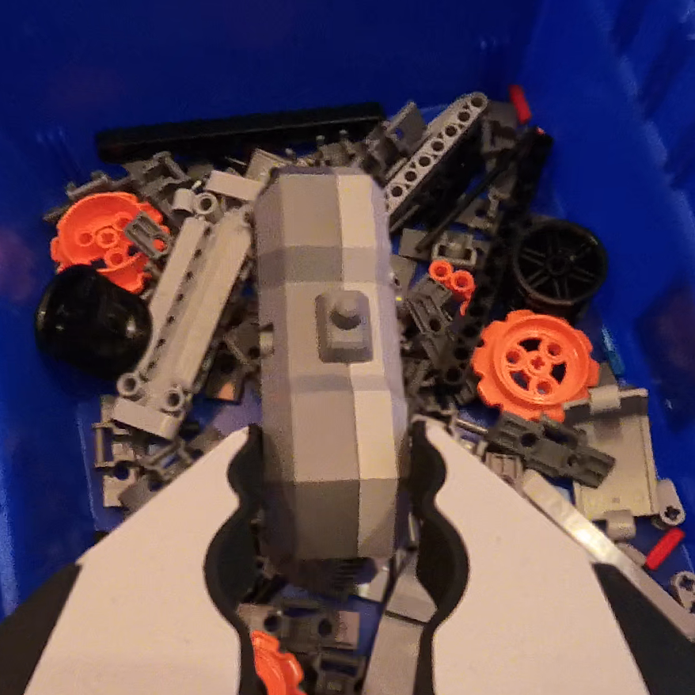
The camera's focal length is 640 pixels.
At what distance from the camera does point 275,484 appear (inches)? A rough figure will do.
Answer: About 5 inches
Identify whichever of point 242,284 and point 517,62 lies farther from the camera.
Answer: Point 517,62
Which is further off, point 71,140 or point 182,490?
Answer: Point 71,140
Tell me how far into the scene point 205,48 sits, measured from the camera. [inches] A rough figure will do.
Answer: About 9 inches
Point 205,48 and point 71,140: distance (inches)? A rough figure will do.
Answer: About 2 inches
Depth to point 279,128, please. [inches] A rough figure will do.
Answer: About 10 inches
